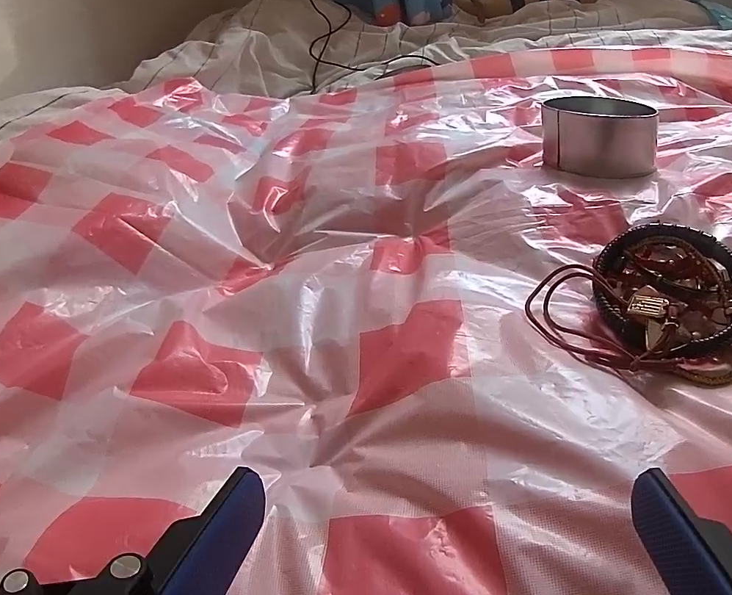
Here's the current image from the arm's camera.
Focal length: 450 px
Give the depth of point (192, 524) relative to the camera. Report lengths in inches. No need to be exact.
3 inches
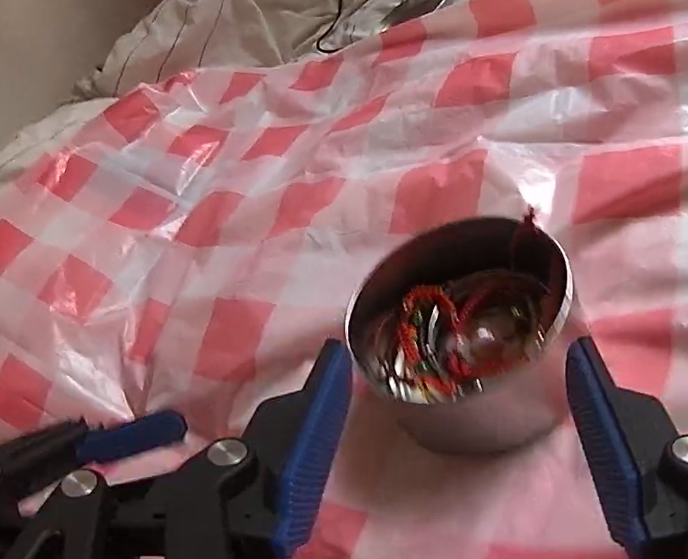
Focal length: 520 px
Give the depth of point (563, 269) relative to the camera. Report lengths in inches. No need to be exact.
7 inches
